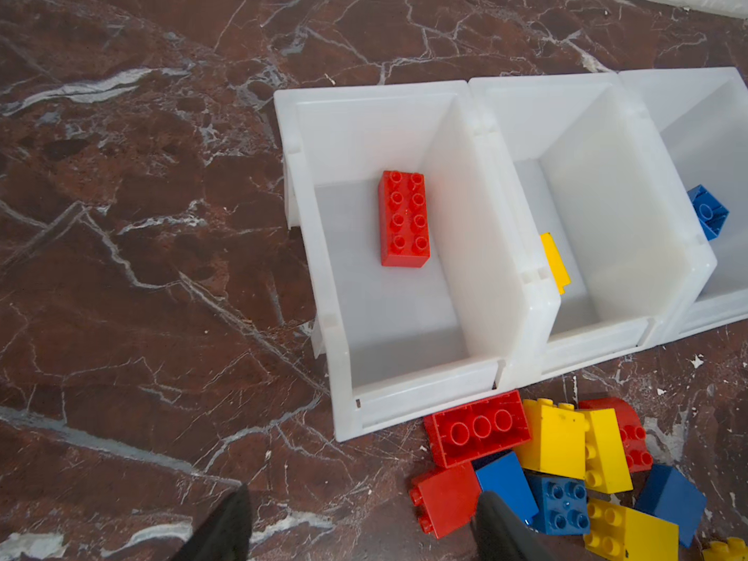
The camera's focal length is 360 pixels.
gripper line to the red lego at column 401, row 187, vertical (wrist cam): up by 1.8 inches
the red lego at column 401, row 187 forward distance from tips along the approach axis: 8.3 inches
fingertip distance (the blue brick at column 674, row 501): 11.1 inches
lateral correction for the red lego at column 401, row 187: right
